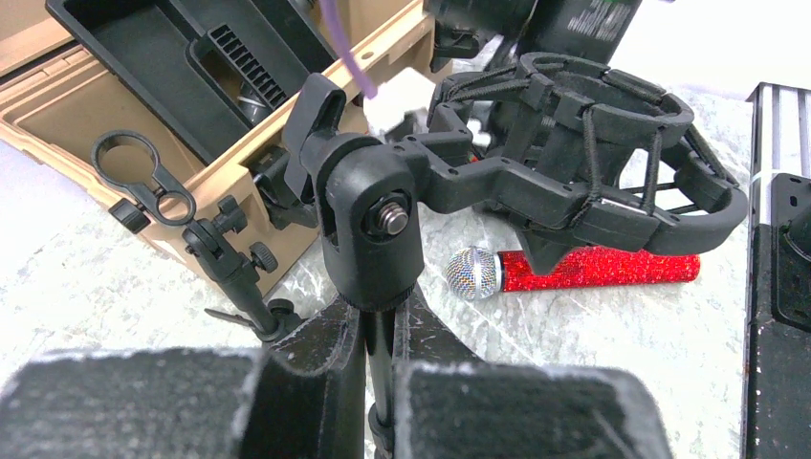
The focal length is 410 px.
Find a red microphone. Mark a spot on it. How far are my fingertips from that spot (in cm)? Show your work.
Where the fingertips would meet: pixel (387, 280), depth ≈ 14.9 cm
Red microphone: pixel (482, 273), depth ≈ 36.8 cm
Forward = object depth − fingertip depth = 36.8 − 14.9 = 21.9 cm
Right of the fingertips ≈ 7.6 cm
Down from the fingertips ≈ 1.9 cm
Distance = √(forward² + right² + down²) = √(21.9² + 7.6² + 1.9²) = 23.3 cm
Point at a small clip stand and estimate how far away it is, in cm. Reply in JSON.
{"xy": [227, 263], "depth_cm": 23.7}
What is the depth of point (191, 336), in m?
0.40
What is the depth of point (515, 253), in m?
0.39
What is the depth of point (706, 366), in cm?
35.3
